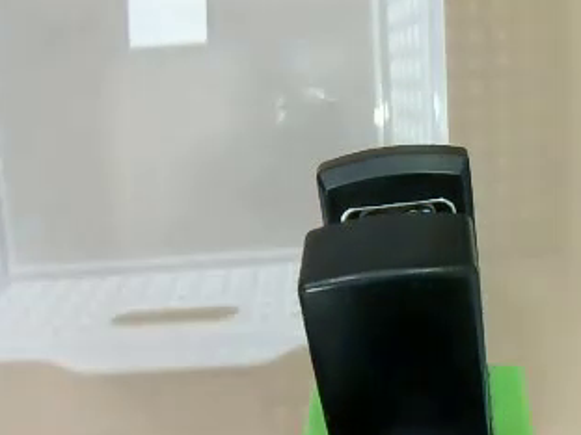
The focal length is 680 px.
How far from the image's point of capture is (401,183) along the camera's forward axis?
0.440 feet

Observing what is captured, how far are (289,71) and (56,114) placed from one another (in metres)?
0.11

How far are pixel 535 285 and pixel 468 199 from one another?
204 millimetres

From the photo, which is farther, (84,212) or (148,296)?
(84,212)

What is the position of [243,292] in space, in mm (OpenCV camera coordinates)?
(-20, 31, 279)

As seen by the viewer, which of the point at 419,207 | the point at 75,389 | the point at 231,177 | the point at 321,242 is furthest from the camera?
the point at 75,389

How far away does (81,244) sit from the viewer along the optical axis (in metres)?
0.31

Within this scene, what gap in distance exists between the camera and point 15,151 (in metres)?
0.30

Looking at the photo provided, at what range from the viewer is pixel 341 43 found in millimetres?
293

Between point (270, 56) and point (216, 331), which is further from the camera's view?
point (270, 56)

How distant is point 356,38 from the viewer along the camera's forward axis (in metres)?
0.29

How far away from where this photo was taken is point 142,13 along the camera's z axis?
29.0cm

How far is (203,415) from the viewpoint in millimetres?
332

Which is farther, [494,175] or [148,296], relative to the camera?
[494,175]

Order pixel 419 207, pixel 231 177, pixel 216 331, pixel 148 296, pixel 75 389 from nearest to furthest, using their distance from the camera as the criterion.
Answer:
pixel 419 207 → pixel 216 331 → pixel 148 296 → pixel 231 177 → pixel 75 389

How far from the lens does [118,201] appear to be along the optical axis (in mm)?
307

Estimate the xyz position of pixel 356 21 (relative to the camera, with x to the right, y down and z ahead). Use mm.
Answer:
(28, -87, 290)

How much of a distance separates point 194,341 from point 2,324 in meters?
0.09

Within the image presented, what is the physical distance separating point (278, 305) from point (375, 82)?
0.11m

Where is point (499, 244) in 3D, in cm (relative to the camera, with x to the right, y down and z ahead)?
(10.0, 1.3, 31.3)

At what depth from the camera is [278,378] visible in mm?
327

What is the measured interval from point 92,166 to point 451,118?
0.17 m

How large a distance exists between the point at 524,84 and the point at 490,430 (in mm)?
228
